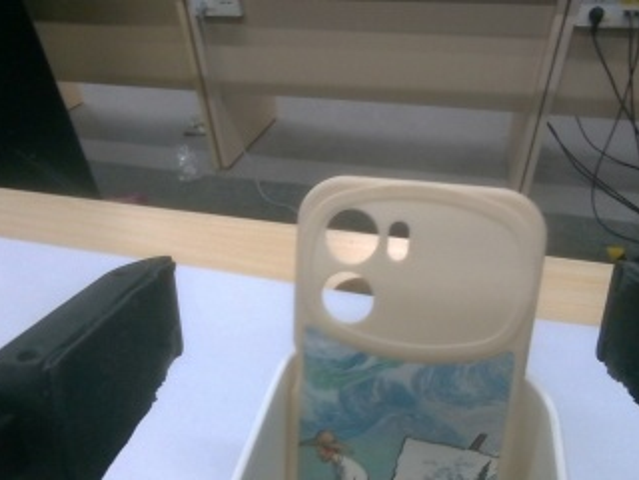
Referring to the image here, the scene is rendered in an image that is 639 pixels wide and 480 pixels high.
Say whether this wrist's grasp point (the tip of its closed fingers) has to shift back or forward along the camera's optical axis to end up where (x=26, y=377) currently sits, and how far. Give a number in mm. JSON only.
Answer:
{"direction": "back", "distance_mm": 55}

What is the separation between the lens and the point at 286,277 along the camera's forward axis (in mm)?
362

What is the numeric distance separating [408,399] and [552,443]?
47mm

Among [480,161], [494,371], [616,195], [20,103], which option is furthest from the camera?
[480,161]

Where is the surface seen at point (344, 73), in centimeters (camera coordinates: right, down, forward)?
(8.8, -57.7, 149.7)

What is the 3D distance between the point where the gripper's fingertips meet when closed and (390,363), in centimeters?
5.0

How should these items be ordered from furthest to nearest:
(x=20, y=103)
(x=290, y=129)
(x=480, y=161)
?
(x=290, y=129)
(x=480, y=161)
(x=20, y=103)

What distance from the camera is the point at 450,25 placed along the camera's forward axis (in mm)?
1308

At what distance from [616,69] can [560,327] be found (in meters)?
1.299

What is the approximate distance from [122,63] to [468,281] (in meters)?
1.897

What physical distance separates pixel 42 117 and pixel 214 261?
119.5 cm

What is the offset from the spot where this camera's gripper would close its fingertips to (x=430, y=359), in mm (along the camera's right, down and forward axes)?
(21, 31, 33)

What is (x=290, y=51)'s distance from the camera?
4.924ft

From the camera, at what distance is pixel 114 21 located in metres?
1.610

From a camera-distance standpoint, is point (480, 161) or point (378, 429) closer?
point (378, 429)

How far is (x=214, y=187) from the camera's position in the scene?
175.9 centimetres

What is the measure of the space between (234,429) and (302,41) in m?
1.449

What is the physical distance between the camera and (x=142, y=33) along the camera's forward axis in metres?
1.606

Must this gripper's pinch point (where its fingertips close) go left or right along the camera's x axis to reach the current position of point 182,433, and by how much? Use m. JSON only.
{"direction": "left", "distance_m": 0.092}

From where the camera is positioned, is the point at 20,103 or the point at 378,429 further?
the point at 20,103

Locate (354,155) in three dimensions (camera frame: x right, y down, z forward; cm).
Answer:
(15.7, -37.5, 191.3)

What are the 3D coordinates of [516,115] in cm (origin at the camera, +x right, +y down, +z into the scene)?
(68.9, -43.7, 147.4)

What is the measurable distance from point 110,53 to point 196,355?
5.793 ft

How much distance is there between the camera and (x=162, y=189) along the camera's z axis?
1776 mm

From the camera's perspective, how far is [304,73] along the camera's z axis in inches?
60.44

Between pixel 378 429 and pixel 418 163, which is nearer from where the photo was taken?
pixel 378 429

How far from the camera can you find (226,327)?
303mm
